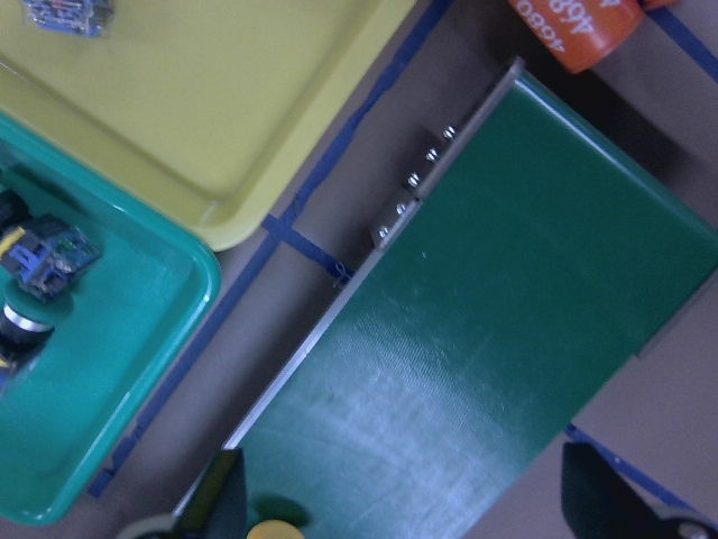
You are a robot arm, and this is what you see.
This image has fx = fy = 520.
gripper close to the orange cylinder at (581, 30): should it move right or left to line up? Right.
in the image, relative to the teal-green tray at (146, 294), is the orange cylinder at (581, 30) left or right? Right.
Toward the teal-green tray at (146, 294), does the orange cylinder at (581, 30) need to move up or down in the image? Down.
